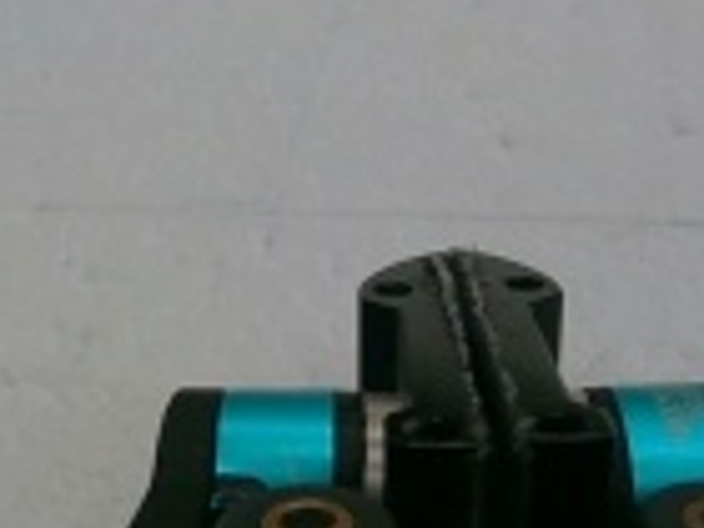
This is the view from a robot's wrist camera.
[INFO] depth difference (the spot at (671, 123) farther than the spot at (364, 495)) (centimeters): 8.4
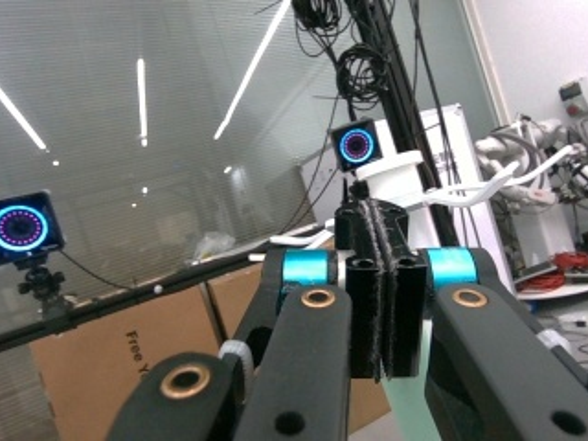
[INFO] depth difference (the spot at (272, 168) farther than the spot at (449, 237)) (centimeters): 166.5
